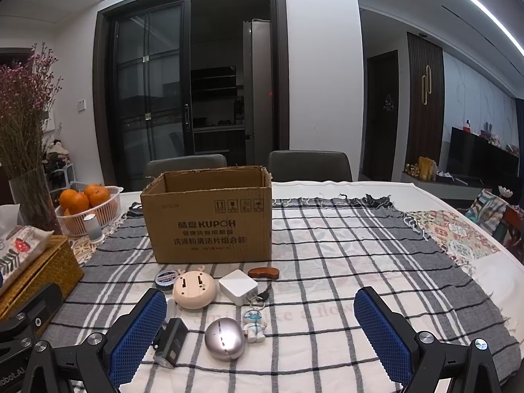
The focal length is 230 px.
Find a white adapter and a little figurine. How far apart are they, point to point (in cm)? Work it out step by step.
White adapter: pixel (238, 286), depth: about 34.7 cm
Little figurine: pixel (255, 325), depth: about 28.3 cm
Offset across the image: about 4.6 cm
Depth offset = 34.7 - 28.3 = 6.4 cm
Straight-line distance = sqrt(offset across the image^2 + depth offset^2) = sqrt(4.6^2 + 6.4^2) = 7.9 cm
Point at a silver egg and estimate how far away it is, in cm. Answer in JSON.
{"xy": [225, 339], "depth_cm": 25.2}
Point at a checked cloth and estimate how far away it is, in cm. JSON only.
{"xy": [330, 265], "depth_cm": 41.8}
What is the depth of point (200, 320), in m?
0.311
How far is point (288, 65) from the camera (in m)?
1.327
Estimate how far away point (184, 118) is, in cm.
154.8
